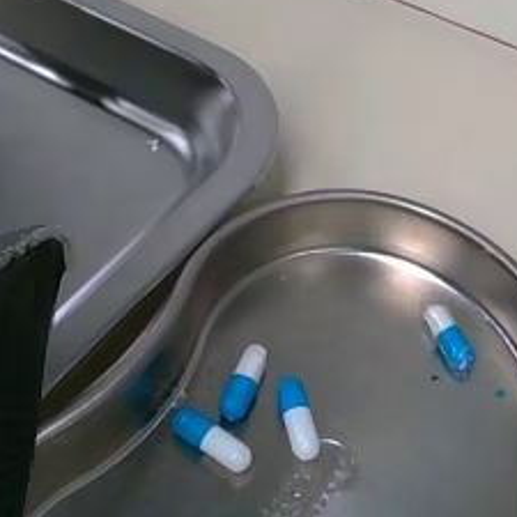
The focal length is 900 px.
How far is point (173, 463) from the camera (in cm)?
22.0
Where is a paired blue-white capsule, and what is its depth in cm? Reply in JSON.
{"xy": [453, 348], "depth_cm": 24.1}
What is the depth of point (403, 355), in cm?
24.6
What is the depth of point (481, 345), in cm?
24.2
